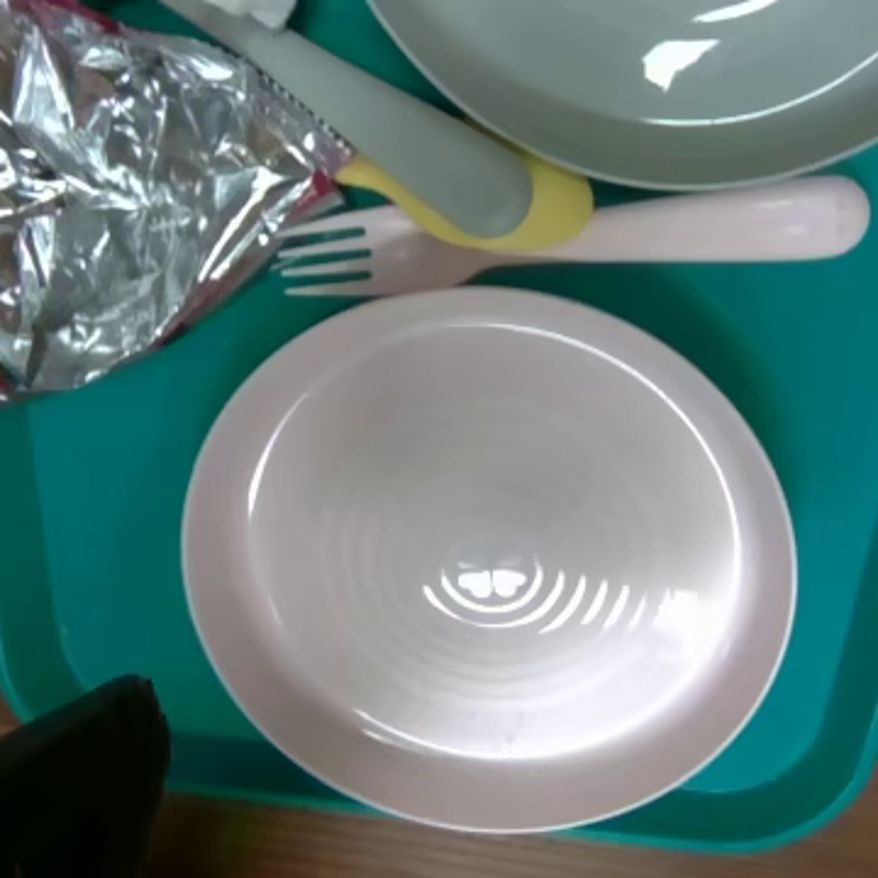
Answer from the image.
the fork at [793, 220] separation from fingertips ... 0.162 metres
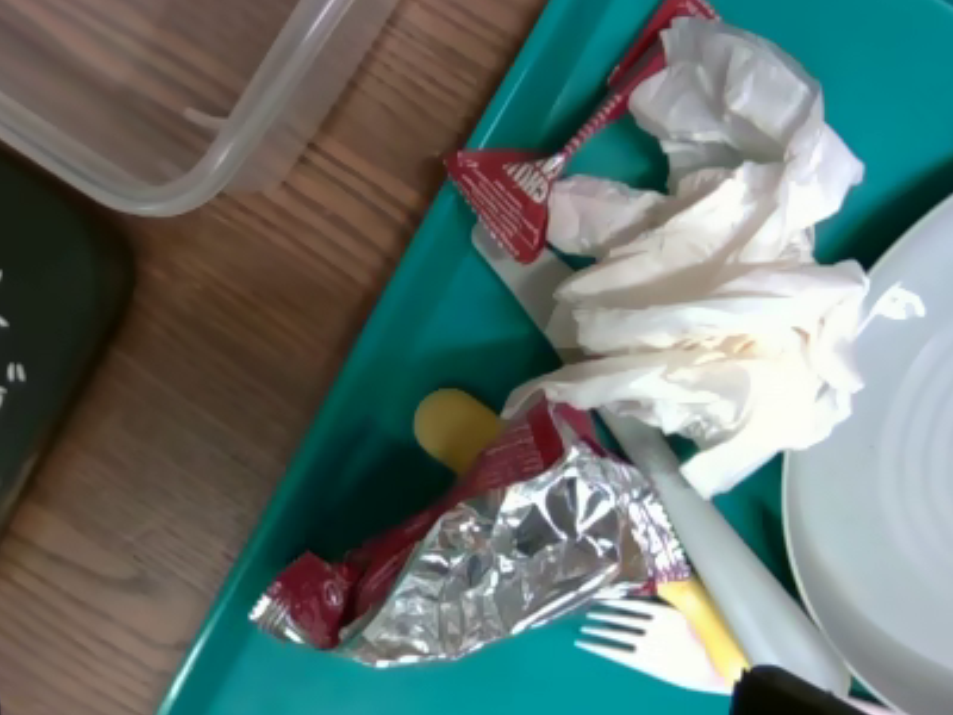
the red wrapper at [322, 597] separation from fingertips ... 0.132 metres
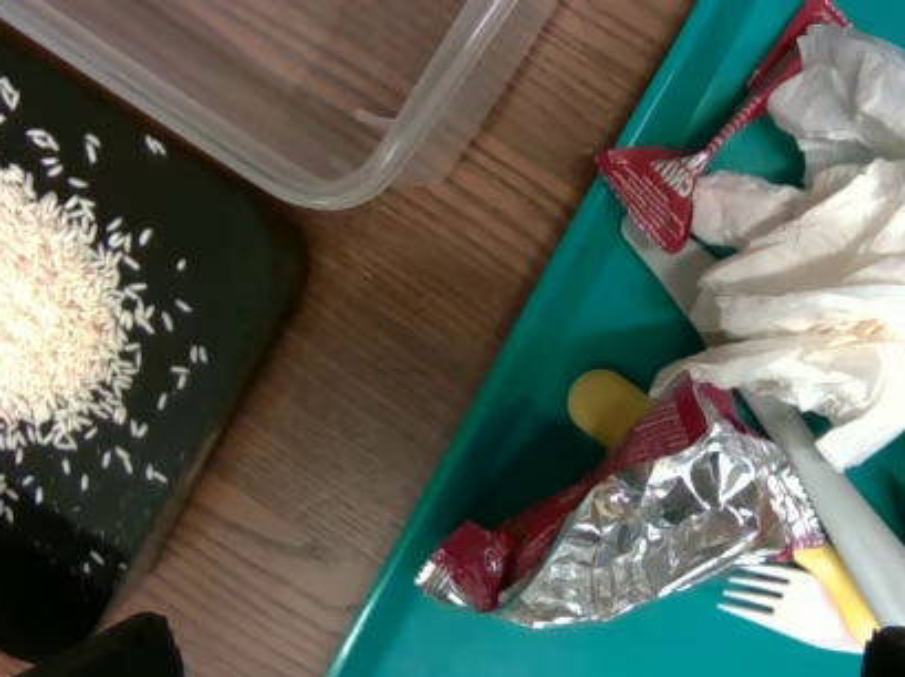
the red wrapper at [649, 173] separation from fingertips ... 0.153 metres
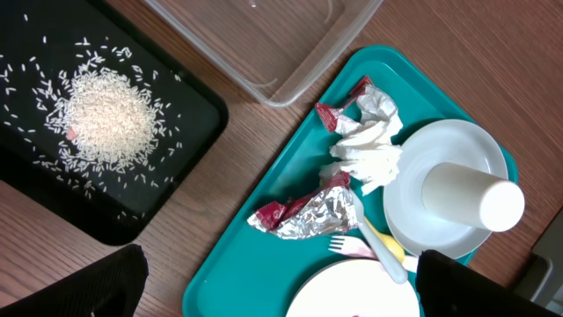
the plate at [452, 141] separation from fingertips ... 0.367 metres
